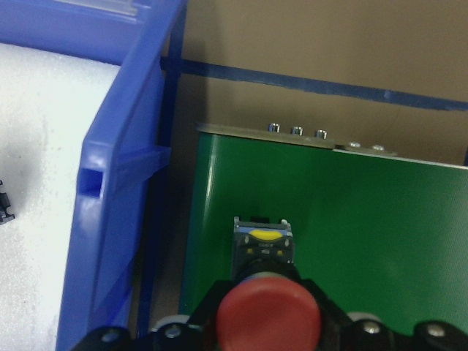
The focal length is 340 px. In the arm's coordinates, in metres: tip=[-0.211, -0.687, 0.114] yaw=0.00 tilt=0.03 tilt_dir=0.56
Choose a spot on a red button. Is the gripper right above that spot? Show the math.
Red button: at (270, 314)
Spot straight below the gripper: (262, 298)
Error right in the picture: about 0.000 m
Error up in the picture: about 0.012 m, after correcting for the viewing angle (in raw pixels, the point is below the landing spot)
Picture right, in the arm's axes = (cos(yaw), sin(yaw)) = (cos(0.00), sin(0.00)) = (1.000, 0.000)
Picture up, in the arm's axes = (-sin(yaw), cos(yaw)) = (0.000, 1.000)
Move = error right * picture right + error up * picture up = 0.000 * (1.000, 0.000) + 0.012 * (0.000, 1.000) = (0.000, 0.012) m
New position = tip + move = (-0.211, -0.687) + (0.000, 0.012) = (-0.211, -0.675) m
Distance to move = sqrt(0.000^2 + 0.012^2) = 0.012 m
Lined up (within 0.02 m)? 0.012 < 0.02, so yes
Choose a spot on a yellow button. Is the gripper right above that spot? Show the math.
Yellow button: at (267, 235)
Spot straight below the gripper: (262, 298)
Error right in the picture: about 0.004 m
Error up in the picture: about 0.027 m
Picture right, in the arm's axes = (cos(yaw), sin(yaw)) = (cos(0.00), sin(0.00)) = (1.000, 0.000)
Picture up, in the arm's axes = (-sin(yaw), cos(yaw)) = (0.000, 1.000)
Move = error right * picture right + error up * picture up = 0.004 * (1.000, 0.000) + 0.027 * (0.000, 1.000) = (0.004, 0.027) m
New position = tip + move = (-0.211, -0.687) + (0.004, 0.027) = (-0.207, -0.660) m
Distance to move = sqrt(0.004^2 + 0.027^2) = 0.027 m
Lined up (within 0.02 m)? 0.027 >= 0.02, so no
